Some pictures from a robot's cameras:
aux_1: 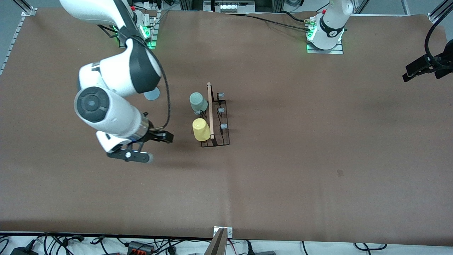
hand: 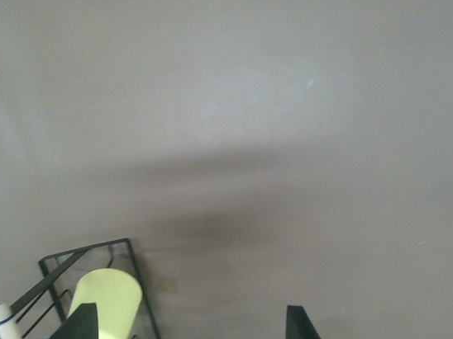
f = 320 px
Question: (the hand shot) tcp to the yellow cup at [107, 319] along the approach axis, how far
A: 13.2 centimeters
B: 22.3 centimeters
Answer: A

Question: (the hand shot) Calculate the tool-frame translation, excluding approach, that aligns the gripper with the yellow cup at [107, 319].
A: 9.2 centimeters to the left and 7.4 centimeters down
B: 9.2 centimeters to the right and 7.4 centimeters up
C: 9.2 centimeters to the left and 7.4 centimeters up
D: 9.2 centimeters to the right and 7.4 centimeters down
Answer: A

